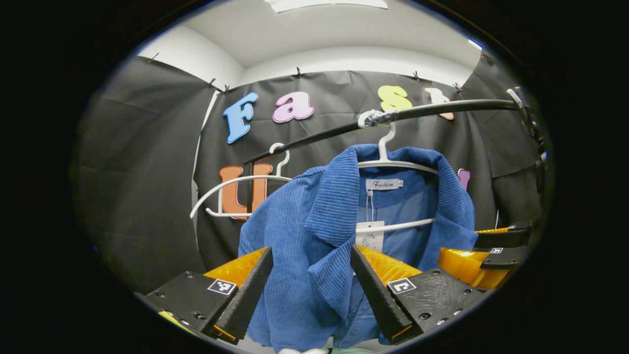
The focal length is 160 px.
<question>what is distance of the blue corduroy jacket at pixel 314,236 to the camera</question>
<answer>Depth: 16.3 centimetres.</answer>
<question>what is distance of pixel 305,119 to the camera</question>
<answer>Depth: 66.7 centimetres.</answer>
<question>what is distance of pixel 236,107 to the camera</question>
<answer>Depth: 71.9 centimetres.</answer>
<question>what is distance of pixel 215,150 to the camera</question>
<answer>Depth: 69.4 centimetres.</answer>
<question>what is distance of pixel 243,280 to the camera</question>
<answer>Depth: 7.4 centimetres.</answer>
